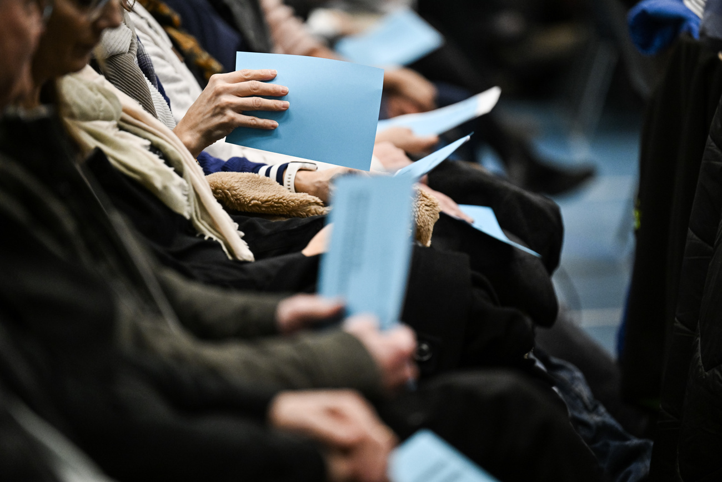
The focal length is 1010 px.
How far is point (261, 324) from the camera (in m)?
1.155
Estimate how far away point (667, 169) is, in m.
1.733
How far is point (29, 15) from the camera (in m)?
1.093
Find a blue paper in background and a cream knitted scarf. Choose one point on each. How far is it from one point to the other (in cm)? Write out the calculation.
Blue paper in background: pixel (318, 110), depth ≈ 148.3 cm
Cream knitted scarf: pixel (138, 162), depth ≈ 136.3 cm
Offset in the image plane ≈ 25.3 cm
Depth offset = 148.3 − 136.3 = 12.0 cm
Straight-line distance = √(offset in the image plane² + depth offset²) = √(25.3² + 12.0²) = 28.0 cm
